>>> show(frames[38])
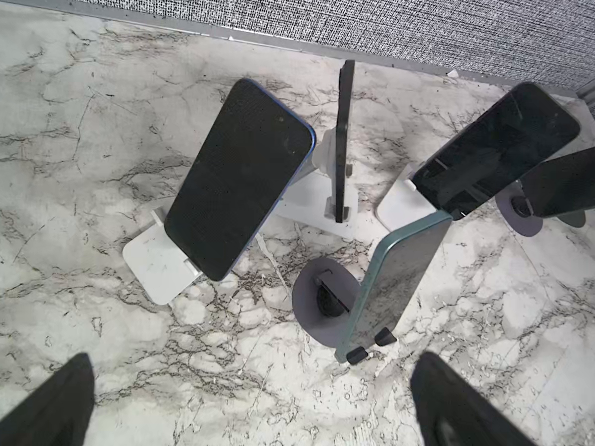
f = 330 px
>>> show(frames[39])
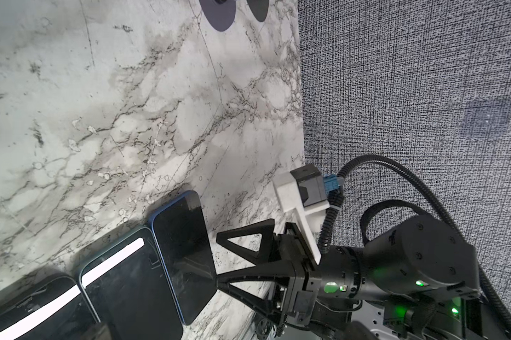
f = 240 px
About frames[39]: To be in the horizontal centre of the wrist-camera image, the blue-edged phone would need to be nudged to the right.
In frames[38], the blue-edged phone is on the right.
